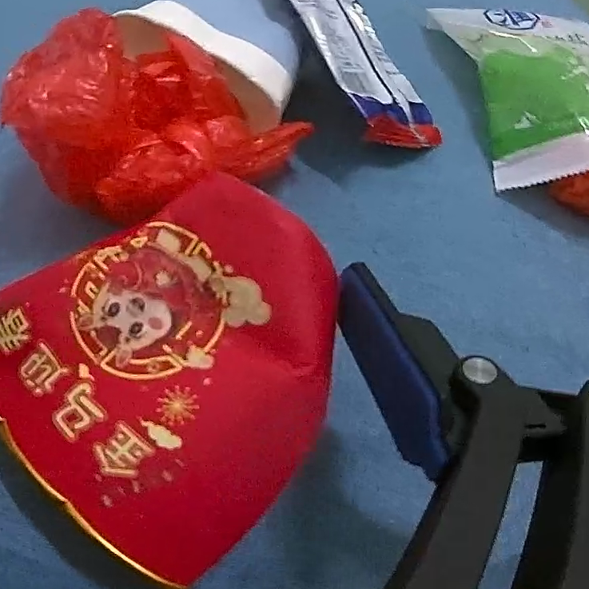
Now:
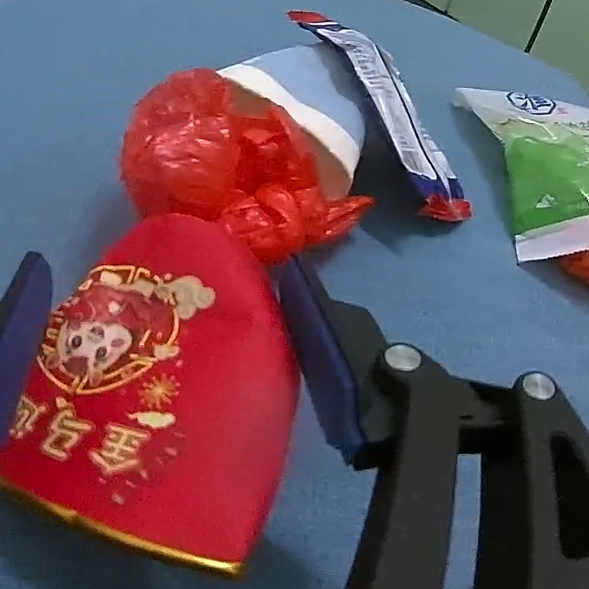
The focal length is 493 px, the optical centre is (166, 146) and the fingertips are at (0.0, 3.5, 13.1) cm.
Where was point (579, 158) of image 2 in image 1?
[564, 71]
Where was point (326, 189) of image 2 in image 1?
[251, 120]
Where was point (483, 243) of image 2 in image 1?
[455, 171]
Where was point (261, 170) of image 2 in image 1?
[168, 105]
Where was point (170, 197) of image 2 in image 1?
[57, 142]
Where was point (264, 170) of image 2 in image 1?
[171, 105]
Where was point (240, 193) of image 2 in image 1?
[142, 132]
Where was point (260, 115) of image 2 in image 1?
[163, 48]
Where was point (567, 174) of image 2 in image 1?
[549, 89]
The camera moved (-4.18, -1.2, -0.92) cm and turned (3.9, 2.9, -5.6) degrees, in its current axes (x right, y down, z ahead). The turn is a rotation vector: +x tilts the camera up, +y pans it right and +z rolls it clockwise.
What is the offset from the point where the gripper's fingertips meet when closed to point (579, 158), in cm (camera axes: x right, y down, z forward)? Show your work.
In image 1: (564, 71)
Lens distortion: too large to triangulate
Estimated depth ≈ 20.2 cm
Right of the camera ≈ 23.0 cm
Down from the camera ≈ 0.7 cm
Offset = (right, down, depth) - fingertips = (23.0, 0.7, 20.2) - (0.0, 3.5, 13.1) = (23.0, -2.8, 7.1) cm
Between the fingers? no
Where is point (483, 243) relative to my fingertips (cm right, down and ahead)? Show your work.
In image 1: (455, 171)
Lens distortion: too large to triangulate
Estimated depth ≈ 20.3 cm
Right of the camera ≈ 15.6 cm
Down from the camera ≈ 4.8 cm
Offset = (right, down, depth) - fingertips = (15.6, 4.8, 20.3) - (0.0, 3.5, 13.1) = (15.6, 1.3, 7.2) cm
Between the fingers? no
